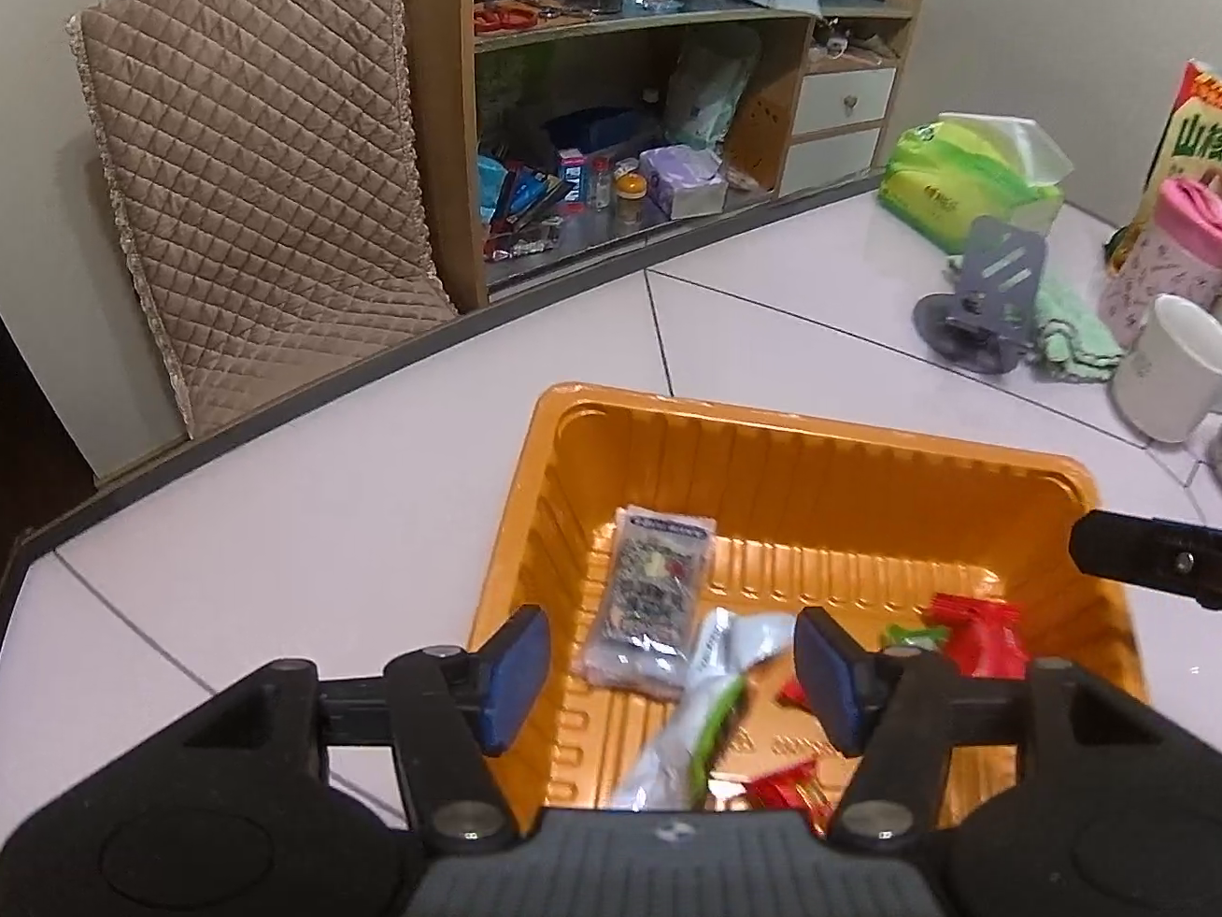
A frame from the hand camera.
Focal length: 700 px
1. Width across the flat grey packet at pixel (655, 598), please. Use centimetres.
Approx. 4.0 centimetres
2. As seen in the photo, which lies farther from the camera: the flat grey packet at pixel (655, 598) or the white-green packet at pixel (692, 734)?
The flat grey packet
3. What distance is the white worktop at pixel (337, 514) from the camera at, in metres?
Approx. 0.327 metres
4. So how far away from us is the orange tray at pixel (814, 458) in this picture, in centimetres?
Approx. 31.2 centimetres
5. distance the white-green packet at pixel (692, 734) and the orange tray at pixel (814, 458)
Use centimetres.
Approx. 13.4 centimetres
